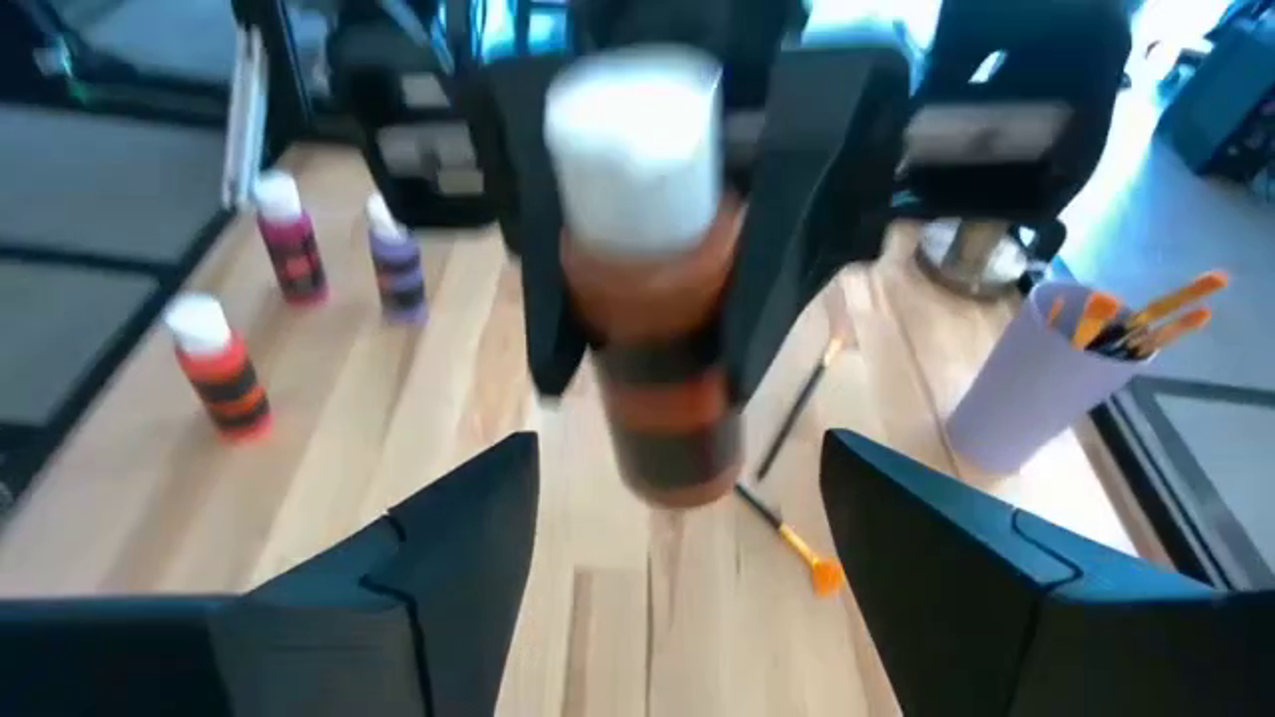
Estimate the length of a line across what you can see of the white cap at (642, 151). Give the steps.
Actual size ≈ 2.6 cm
Endpoints: (550, 151), (720, 151)
Apparent size = 720 - 550 = 170 px
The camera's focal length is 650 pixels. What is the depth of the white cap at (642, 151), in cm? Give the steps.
Depth = focal length · actual size / apparent size = 650 · 2.6 / 170 = 9.9 cm
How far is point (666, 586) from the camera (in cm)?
38.2
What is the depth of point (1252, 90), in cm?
261.6
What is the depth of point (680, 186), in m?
0.099
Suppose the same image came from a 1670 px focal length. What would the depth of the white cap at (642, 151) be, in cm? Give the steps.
Depth = focal length · actual size / apparent size = 1670 · 2.6 / 170 = 25.5 cm
